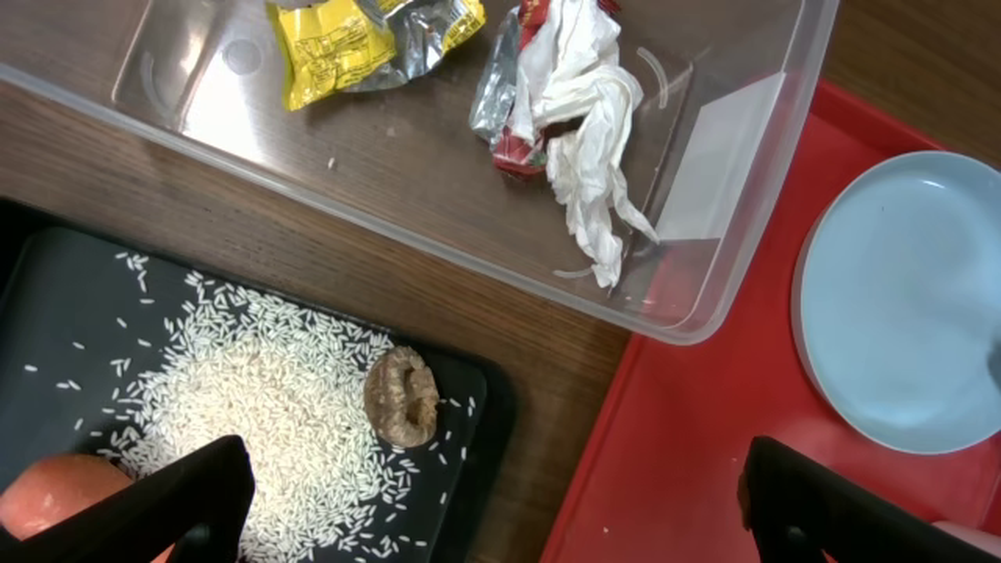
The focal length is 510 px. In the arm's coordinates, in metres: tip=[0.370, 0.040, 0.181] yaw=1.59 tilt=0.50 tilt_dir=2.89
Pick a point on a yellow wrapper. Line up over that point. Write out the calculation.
Yellow wrapper: at (335, 44)
Where the gripper would land: (450, 350)
Gap right in the picture ≈ -0.060 m
Gap up in the picture ≈ 0.155 m
Picture right, in the arm's axes = (cos(yaw), sin(yaw)) = (cos(1.59), sin(1.59)) = (-0.019, 1.000)
Picture up, in the arm's axes = (-sin(yaw), cos(yaw)) = (-1.000, -0.019)
Move = gap right × picture right + gap up × picture up = -0.060 × (-0.019, 1.000) + 0.155 × (-1.000, -0.019) = (-0.154, -0.063) m
Goal = tip + move = (0.370, 0.040) + (-0.154, -0.063) = (0.216, -0.023) m
Distance to move = √((-0.154)² + (-0.063)²) = 0.166 m
Lined up before moving (within 0.02 m)? 0.166 ≥ 0.02, so no
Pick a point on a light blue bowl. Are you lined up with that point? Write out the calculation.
Light blue bowl: at (898, 271)
Where the gripper would land: (450, 350)
Gap right in the picture ≈ 0.290 m
Gap up in the picture ≈ 0.049 m
Picture right, in the arm's axes = (cos(yaw), sin(yaw)) = (cos(1.59), sin(1.59)) = (-0.019, 1.000)
Picture up, in the arm's axes = (-sin(yaw), cos(yaw)) = (-1.000, -0.019)
Move = gap right × picture right + gap up × picture up = 0.290 × (-0.019, 1.000) + 0.049 × (-1.000, -0.019) = (-0.055, 0.289) m
Goal = tip + move = (0.370, 0.040) + (-0.055, 0.289) = (0.315, 0.329) m
Distance to move = √((-0.055)² + 0.289²) = 0.294 m
Lined up (within 0.02 m)? 0.294 ≥ 0.02, so no
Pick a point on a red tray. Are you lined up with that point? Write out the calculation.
Red tray: at (704, 396)
Where the gripper would land: (450, 350)
Gap right in the picture ≈ 0.154 m
Gap up in the picture ≈ -0.029 m
Picture right, in the arm's axes = (cos(yaw), sin(yaw)) = (cos(1.59), sin(1.59)) = (-0.019, 1.000)
Picture up, in the arm's axes = (-sin(yaw), cos(yaw)) = (-1.000, -0.019)
Move = gap right × picture right + gap up × picture up = 0.154 × (-0.019, 1.000) + (-0.029) × (-1.000, -0.019) = (0.026, 0.155) m
Goal = tip + move = (0.370, 0.040) + (0.026, 0.155) = (0.396, 0.195) m
Distance to move = √(0.026² + 0.155²) = 0.157 m
Lined up (within 0.02 m)? 0.157 ≥ 0.02, so no
